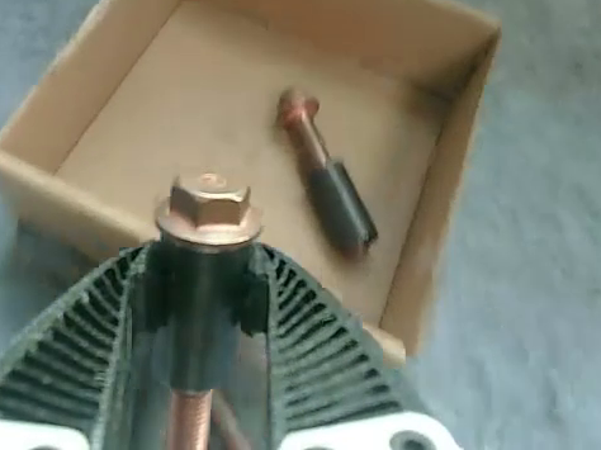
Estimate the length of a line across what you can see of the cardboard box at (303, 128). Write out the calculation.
Real size ~ 15.7 cm
Opposite edges: (59, 55), (459, 176)
Size in the image = sqrt((459 - 59)**2 + (176 - 55)**2) = 418 px
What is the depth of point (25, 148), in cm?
21.6
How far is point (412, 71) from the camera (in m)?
0.279
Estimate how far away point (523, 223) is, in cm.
25.1
